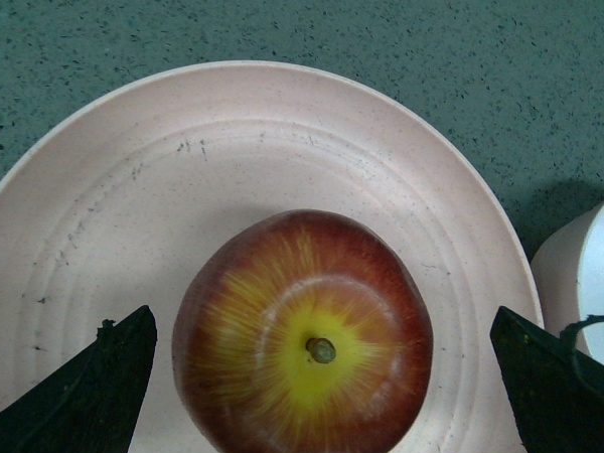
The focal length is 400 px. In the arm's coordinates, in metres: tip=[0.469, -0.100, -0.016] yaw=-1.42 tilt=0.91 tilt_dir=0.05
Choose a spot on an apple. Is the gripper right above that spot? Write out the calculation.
Apple: at (303, 398)
Going straight down, the gripper lands at: (321, 320)
Gap right in the picture ≈ -0.004 m
Gap up in the picture ≈ -0.019 m
Picture right, in the arm's axes = (cos(yaw), sin(yaw)) = (cos(-1.42), sin(-1.42)) = (0.150, -0.989)
Picture up, in the arm's axes = (-sin(yaw), cos(yaw)) = (0.989, 0.150)
Move = gap right × picture right + gap up × picture up = -0.004 × (0.150, -0.989) + (-0.019) × (0.989, 0.150) = (-0.019, 0.001) m
New position = tip + move = (0.469, -0.100) + (-0.019, 0.001) = (0.450, -0.099) m
Distance to move = √((-0.019)² + 0.001²) = 0.019 m
Lined up (within 0.02 m)? 0.019 < 0.02, so yes
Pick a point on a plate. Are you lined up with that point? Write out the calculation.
Plate: at (262, 150)
Going straight down, the gripper lands at: (321, 320)
Gap right in the picture ≈ -0.013 m
Gap up in the picture ≈ 0.085 m
Picture right, in the arm's axes = (cos(yaw), sin(yaw)) = (cos(-1.42), sin(-1.42)) = (0.150, -0.989)
Picture up, in the arm's axes = (-sin(yaw), cos(yaw)) = (0.989, 0.150)
Move = gap right × picture right + gap up × picture up = -0.013 × (0.150, -0.989) + 0.085 × (0.989, 0.150) = (0.082, 0.026) m
New position = tip + move = (0.469, -0.100) + (0.082, 0.026) = (0.551, -0.074) m
Distance to move = √(0.082² + 0.026²) = 0.086 m
Lined up (within 0.02 m)? 0.086 ≥ 0.02, so no
